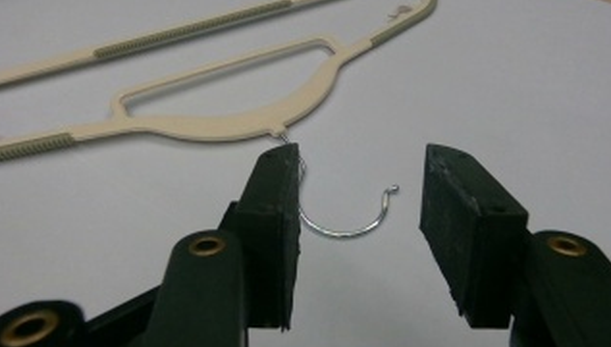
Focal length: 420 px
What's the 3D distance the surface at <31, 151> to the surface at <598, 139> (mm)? 326 millimeters
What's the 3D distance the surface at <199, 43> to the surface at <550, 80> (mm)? 252 millimeters
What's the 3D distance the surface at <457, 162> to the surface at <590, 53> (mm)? 295 millimeters
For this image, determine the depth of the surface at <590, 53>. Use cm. 30.2 centimeters
